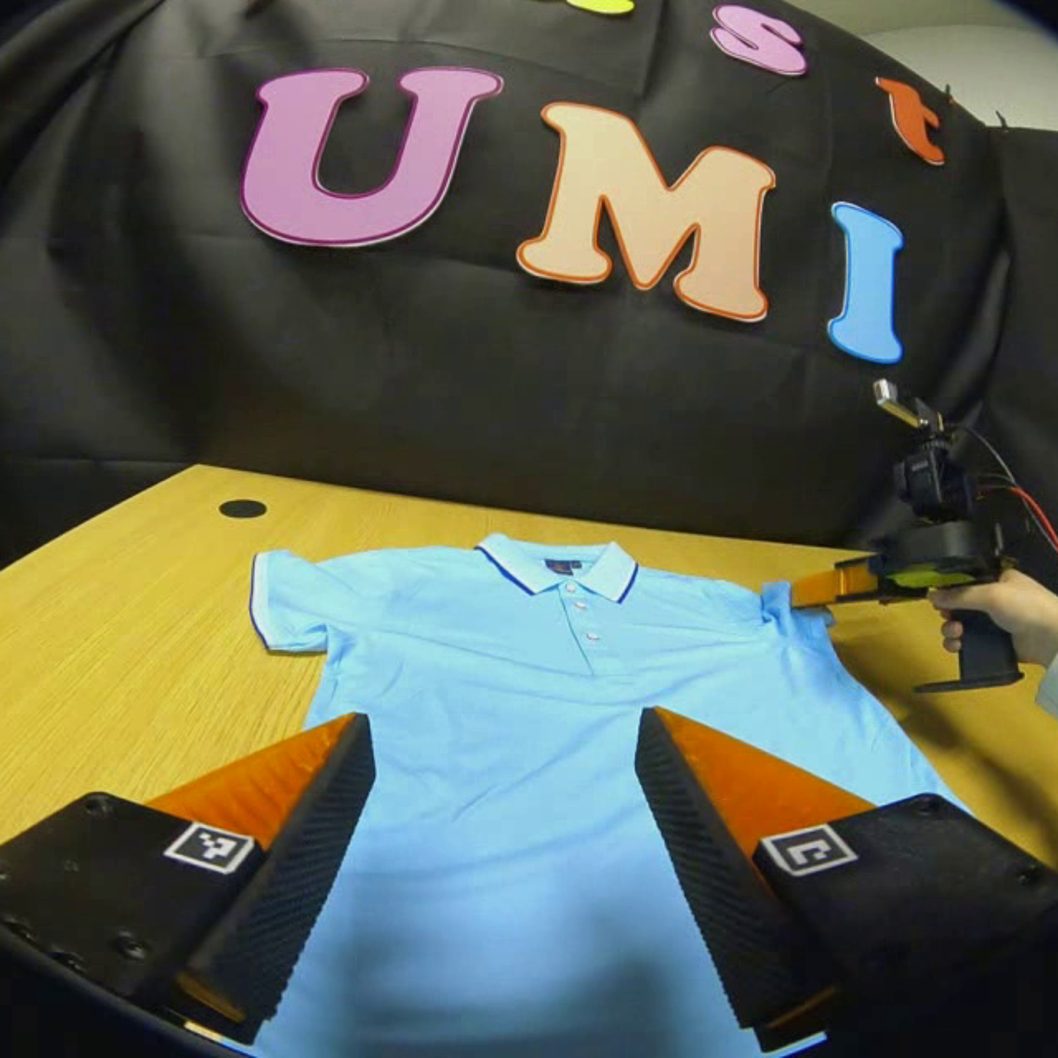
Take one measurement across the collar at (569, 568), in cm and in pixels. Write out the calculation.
Real size ≈ 14.6 cm
Opposite edges: (492, 561), (635, 574)
Size in pixels = √((635 − 492)² + (574 − 561)²) = 144 px
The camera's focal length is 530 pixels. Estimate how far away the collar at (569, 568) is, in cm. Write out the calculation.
Distance from the camera = focal length × real size ÷ size in pixels = 530 × 14.6 ÷ 144 = 53.7 cm
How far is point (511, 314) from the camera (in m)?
0.570
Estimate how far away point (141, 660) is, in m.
0.261
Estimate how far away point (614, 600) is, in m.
0.471
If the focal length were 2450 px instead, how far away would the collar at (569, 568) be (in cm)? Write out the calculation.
Distance from the camera = focal length × real size ÷ size in pixels = 2450 × 14.6 ÷ 144 = 248.4 cm
